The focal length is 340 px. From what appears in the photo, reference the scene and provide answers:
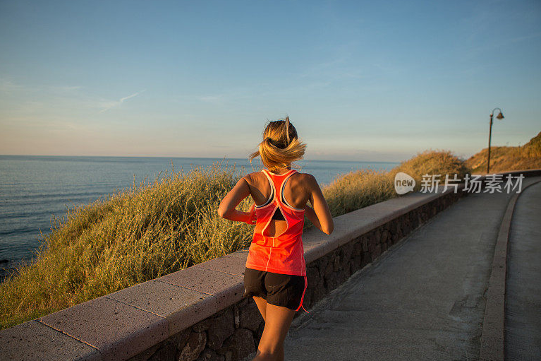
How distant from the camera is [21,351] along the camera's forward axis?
1.77 metres

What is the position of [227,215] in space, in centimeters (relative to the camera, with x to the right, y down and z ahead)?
(-26, 22, 206)

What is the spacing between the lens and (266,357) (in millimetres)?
1826

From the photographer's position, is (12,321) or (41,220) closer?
(12,321)

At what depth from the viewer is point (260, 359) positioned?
1819 mm

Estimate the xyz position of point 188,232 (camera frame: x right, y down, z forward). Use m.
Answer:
(-1.04, 0.67, 4.31)

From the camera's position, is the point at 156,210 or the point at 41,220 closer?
the point at 156,210

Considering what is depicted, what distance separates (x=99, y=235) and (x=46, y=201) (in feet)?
74.0

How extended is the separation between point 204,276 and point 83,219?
13.1ft

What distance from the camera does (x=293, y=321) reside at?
12.2 ft

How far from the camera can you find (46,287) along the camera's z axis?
4.05m

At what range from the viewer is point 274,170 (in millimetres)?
2042

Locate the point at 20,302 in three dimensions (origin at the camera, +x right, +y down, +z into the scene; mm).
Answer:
(-3062, 1489, 4124)

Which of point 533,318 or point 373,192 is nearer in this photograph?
point 533,318

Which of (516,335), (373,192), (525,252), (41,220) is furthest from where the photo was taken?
(41,220)

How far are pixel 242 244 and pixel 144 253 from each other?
1.15 metres

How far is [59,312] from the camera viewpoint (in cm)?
228

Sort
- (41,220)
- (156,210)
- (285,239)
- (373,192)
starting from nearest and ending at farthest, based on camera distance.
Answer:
1. (285,239)
2. (156,210)
3. (373,192)
4. (41,220)

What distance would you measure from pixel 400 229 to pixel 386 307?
3.68 metres

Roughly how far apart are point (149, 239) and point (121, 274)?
0.68 m

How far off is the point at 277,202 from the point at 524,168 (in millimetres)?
48902

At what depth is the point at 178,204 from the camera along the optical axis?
211 inches

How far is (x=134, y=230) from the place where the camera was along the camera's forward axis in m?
4.36
